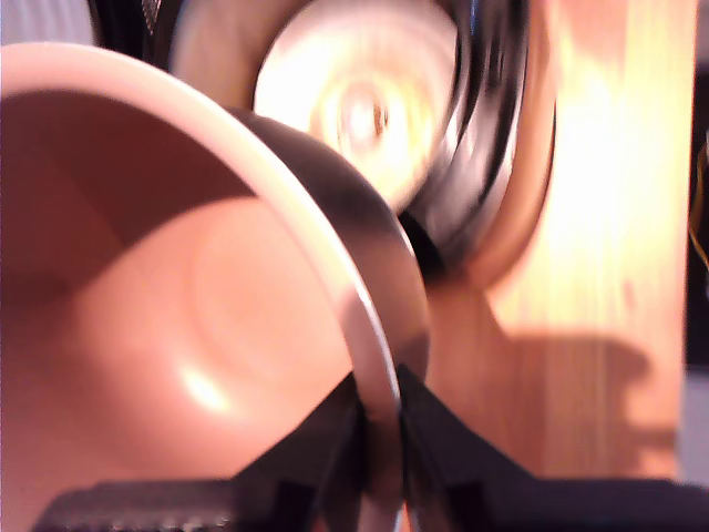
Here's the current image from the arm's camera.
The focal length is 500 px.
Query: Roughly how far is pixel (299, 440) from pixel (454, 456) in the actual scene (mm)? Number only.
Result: 28
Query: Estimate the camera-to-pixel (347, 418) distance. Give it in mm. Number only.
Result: 101
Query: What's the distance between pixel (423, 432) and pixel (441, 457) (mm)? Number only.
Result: 9
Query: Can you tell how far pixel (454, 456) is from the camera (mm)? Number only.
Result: 86
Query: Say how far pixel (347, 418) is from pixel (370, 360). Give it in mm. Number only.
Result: 12
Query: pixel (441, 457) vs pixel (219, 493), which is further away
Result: pixel (441, 457)
